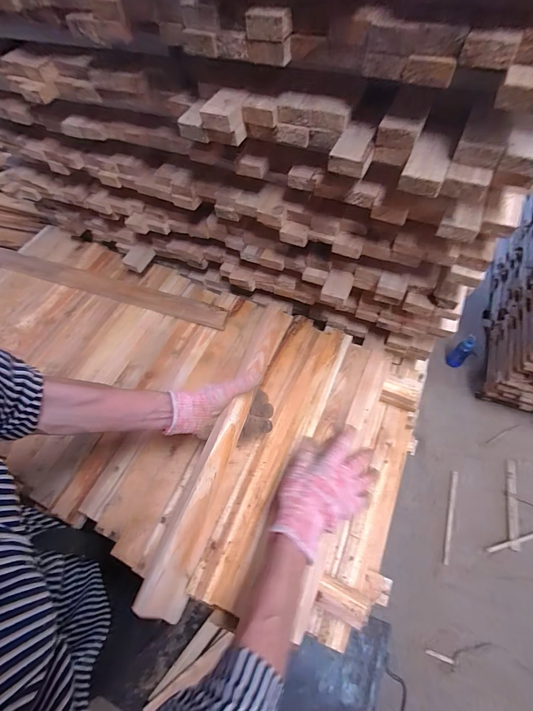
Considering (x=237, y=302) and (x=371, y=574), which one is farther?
(x=237, y=302)

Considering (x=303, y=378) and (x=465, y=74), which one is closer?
(x=465, y=74)

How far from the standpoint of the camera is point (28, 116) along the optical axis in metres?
0.62

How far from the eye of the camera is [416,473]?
1973mm

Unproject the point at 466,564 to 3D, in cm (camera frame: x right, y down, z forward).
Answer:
(106.7, 111.5, 169.5)

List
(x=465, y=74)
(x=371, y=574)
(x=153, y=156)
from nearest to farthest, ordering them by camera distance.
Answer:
(x=465, y=74) → (x=371, y=574) → (x=153, y=156)

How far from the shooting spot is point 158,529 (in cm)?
48.6

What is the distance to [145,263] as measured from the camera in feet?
2.43

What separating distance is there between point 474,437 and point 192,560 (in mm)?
2088

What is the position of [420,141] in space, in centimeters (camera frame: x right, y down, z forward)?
(17.5, -24.3, 38.4)

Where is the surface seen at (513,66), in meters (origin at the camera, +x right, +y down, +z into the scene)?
(0.213, -0.250, 0.294)

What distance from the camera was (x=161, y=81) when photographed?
488 millimetres

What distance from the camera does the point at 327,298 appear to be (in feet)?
1.81

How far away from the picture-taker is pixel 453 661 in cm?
146.7

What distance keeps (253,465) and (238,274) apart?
371mm

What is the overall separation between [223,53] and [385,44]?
179mm

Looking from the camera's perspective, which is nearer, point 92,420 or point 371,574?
point 92,420

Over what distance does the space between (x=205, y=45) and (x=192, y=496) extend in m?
0.54

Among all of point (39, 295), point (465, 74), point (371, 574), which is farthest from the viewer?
point (39, 295)

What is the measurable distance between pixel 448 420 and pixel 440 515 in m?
0.60

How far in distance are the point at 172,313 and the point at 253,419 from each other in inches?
11.76

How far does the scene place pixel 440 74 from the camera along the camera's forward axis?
314mm

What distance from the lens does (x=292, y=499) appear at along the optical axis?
0.41m
